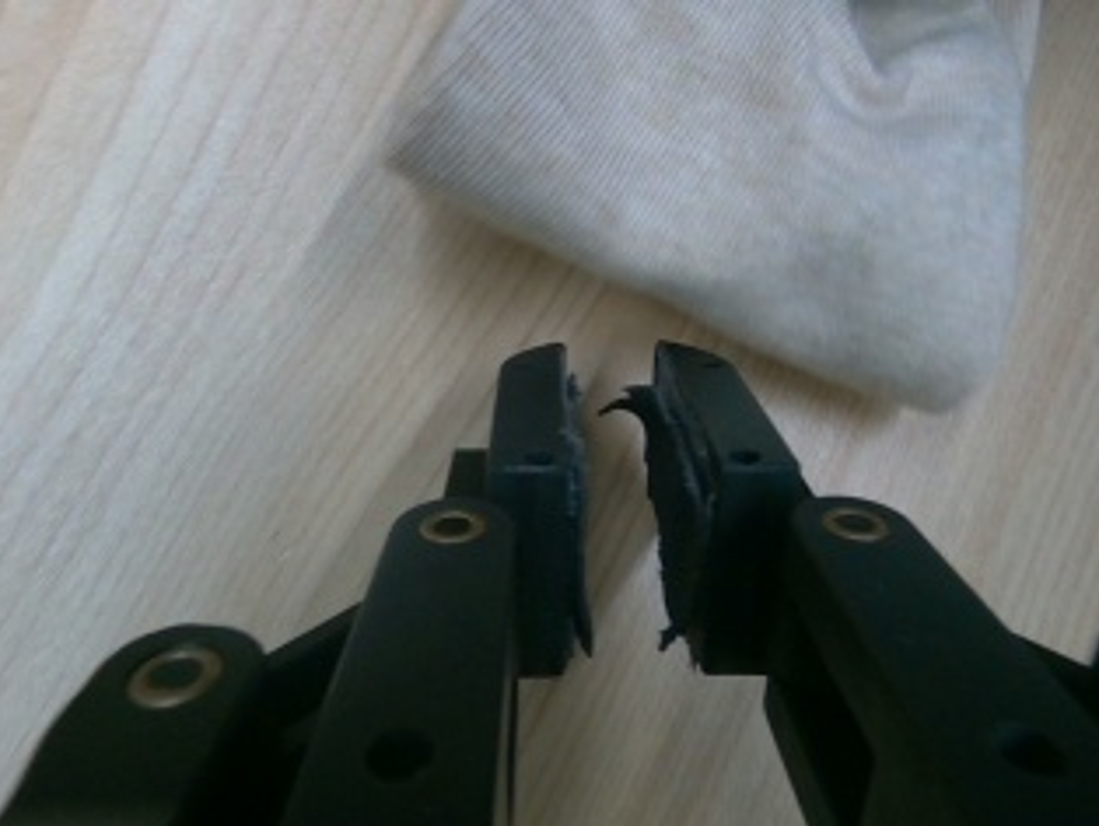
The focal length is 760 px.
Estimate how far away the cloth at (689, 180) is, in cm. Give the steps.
Physical size ≈ 9.2 cm
Opposite edges: (389, 155), (1021, 208)
Size in pixels = sqrt((1021 - 389)^2 + (208 - 155)^2) = 634 px
Depth = focal length * physical size / size in pixels = 760 * 9.2 / 634 = 11.0 cm
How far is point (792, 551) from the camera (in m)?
0.07
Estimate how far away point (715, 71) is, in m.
0.10
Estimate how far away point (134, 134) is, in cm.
11.0
